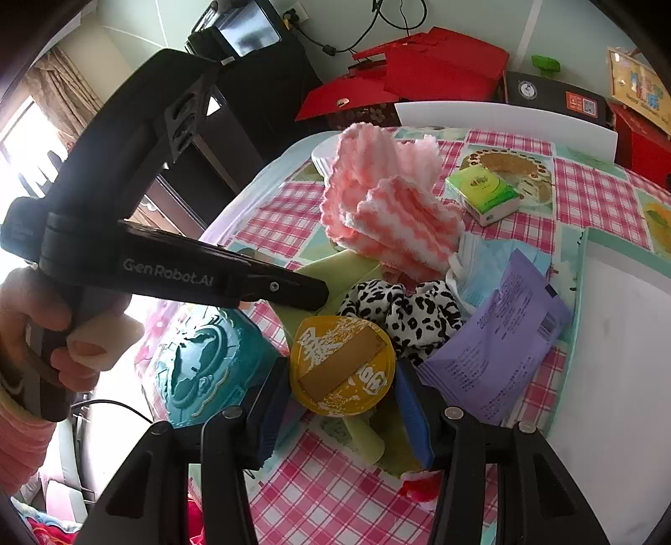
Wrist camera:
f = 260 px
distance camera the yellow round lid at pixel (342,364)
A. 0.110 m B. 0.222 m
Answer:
A
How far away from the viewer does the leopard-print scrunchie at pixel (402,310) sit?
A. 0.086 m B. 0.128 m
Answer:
B
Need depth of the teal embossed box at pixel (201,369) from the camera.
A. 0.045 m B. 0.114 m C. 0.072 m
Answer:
B
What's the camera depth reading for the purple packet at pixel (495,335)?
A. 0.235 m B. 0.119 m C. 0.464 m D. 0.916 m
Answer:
B
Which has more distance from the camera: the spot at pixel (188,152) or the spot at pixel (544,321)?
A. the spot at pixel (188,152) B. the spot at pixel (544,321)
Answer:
A
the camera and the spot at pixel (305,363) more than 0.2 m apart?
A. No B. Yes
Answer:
A
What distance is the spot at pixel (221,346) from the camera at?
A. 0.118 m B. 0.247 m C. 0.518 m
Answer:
A
